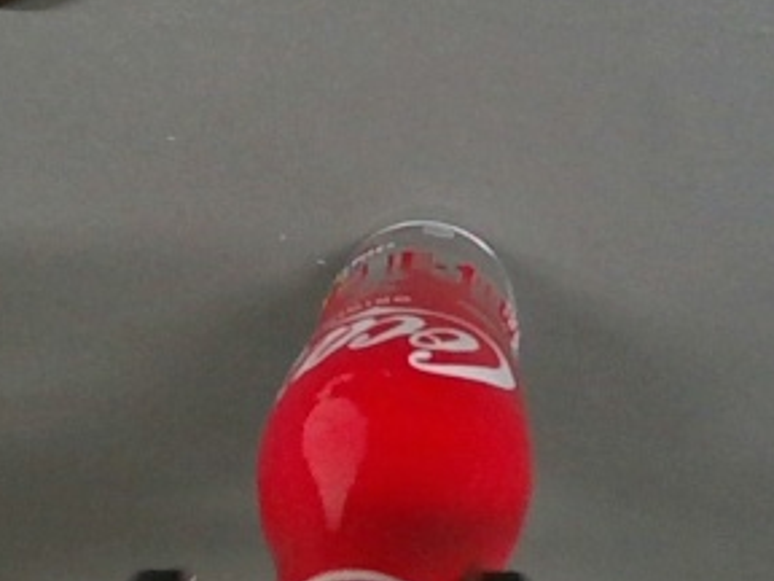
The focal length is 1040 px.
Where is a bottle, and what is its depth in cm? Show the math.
Pixel: (396, 445)
Edge pixels: (259, 500), (491, 567)
Apparent size = √((491 − 259)² + (567 − 500)²) = 241 px
Physical size ≈ 4.1 cm
Distance = focal length × physical size / apparent size = 1040 × 4.1 / 241 = 17.7 cm
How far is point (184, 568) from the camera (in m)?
0.32
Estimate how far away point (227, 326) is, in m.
0.30
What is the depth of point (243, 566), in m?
0.32
